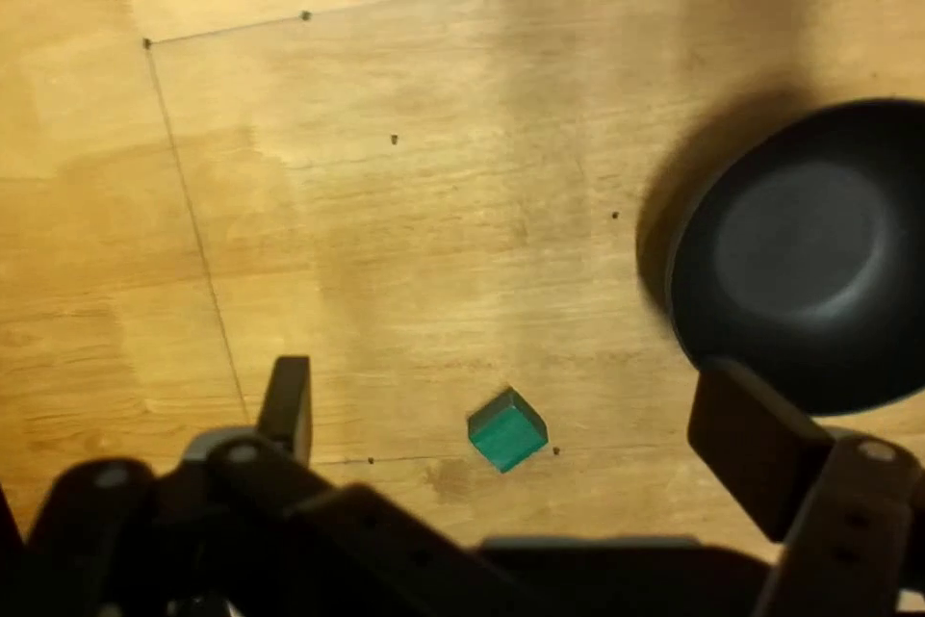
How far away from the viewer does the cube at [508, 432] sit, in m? 0.545m
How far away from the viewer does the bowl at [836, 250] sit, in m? 0.457m
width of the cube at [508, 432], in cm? 5.5cm
